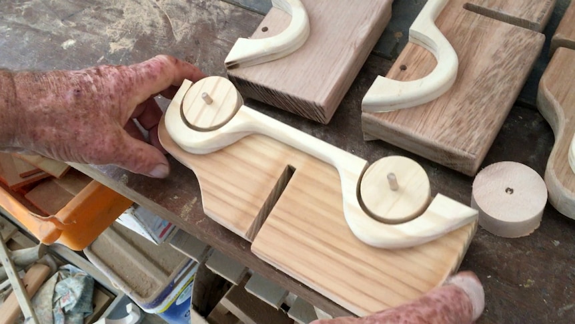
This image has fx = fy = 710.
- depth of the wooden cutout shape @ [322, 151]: 59cm
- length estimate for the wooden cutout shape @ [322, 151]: 25cm
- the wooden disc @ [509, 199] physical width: 6cm
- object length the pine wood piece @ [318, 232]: 26cm
